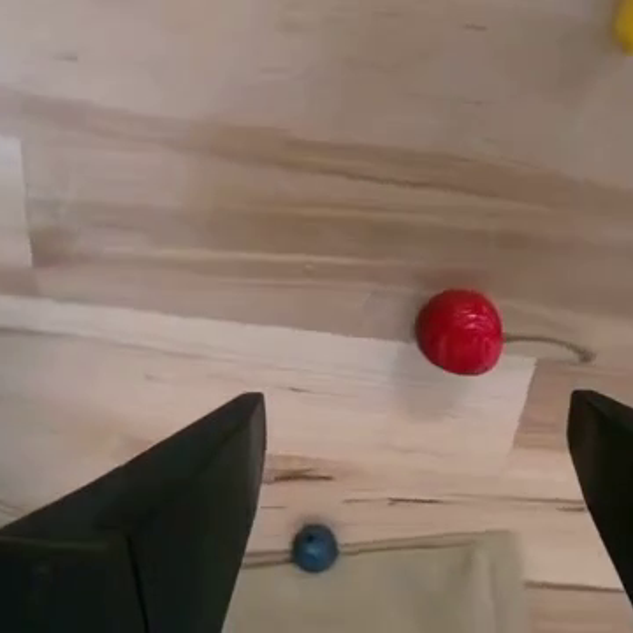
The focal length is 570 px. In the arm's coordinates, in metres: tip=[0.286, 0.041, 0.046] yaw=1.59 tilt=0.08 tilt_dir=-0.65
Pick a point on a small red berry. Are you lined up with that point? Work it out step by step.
Small red berry: at (459, 333)
Spot straight below the gripper: (419, 315)
Error right in the image ≈ 0.010 m
Error up in the image ≈ -0.002 m
Image right, in the arm's axes = (cos(yaw), sin(yaw)) = (cos(1.59), sin(1.59)) = (-0.019, 1.000)
Image up, in the arm's axes = (-sin(yaw), cos(yaw)) = (-1.000, -0.019)
Move = error right * image right + error up * image up = 0.010 * (-0.019, 1.000) + (-0.002) * (-1.000, -0.019) = (0.002, 0.010) m
Goal = tip + move = (0.286, 0.041) + (0.002, 0.010) = (0.288, 0.051) m
Distance to move = sqrt(0.002^2 + 0.010^2) = 0.010 m
Lined up (within 0.02 m)? 0.010 < 0.02, so yes
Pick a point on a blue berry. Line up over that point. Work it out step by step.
Blue berry: at (313, 549)
Spot straight below the gripper: (419, 315)
Error right in the image ≈ -0.031 m
Error up in the image ≈ -0.081 m
Image right, in the arm's axes = (cos(yaw), sin(yaw)) = (cos(1.59), sin(1.59)) = (-0.019, 1.000)
Image up, in the arm's axes = (-sin(yaw), cos(yaw)) = (-1.000, -0.019)
Move = error right * image right + error up * image up = -0.031 * (-0.019, 1.000) + (-0.081) * (-1.000, -0.019) = (0.082, -0.029) m
Goal = tip + move = (0.286, 0.041) + (0.082, -0.029) = (0.368, 0.012) m
Distance to move = sqrt(0.082^2 + (-0.029)^2) = 0.087 m
Lined up to begin with (within 0.02 m)? 0.087 >= 0.02, so no
